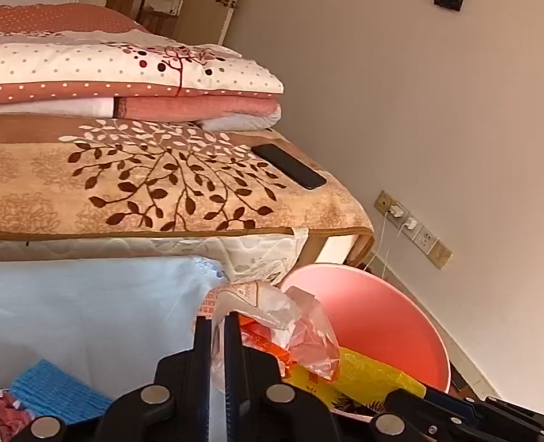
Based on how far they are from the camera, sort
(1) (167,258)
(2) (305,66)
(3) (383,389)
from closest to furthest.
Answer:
(3) (383,389) → (1) (167,258) → (2) (305,66)

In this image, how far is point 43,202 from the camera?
364 mm

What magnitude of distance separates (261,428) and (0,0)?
2705 mm

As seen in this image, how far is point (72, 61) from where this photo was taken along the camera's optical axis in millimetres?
476

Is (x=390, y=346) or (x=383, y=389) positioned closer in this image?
(x=383, y=389)

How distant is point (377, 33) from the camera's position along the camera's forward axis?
4.873ft

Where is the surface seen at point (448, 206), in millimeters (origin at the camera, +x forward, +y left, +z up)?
(1285, -708, 61)

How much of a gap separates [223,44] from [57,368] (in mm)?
2736

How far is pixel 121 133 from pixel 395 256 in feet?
4.113

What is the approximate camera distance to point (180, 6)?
2988 mm

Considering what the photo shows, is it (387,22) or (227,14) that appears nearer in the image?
(387,22)

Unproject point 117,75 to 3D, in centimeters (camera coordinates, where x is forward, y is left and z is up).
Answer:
(52.9, 25.7, 25.4)

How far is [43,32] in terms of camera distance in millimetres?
925

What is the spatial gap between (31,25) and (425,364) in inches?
60.36

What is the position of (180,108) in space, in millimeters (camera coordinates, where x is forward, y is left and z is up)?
(654, 173, 223)

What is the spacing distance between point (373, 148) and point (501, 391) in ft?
3.896

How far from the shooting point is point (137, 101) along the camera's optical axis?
0.597 metres

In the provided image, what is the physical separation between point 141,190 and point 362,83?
1.431 meters

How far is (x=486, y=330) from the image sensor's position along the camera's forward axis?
3.724 ft

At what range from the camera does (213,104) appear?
68.6 centimetres

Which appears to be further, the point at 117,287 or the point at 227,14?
the point at 227,14

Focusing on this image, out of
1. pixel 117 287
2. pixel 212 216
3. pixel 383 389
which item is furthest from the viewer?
pixel 212 216

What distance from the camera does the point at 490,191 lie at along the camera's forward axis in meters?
1.152
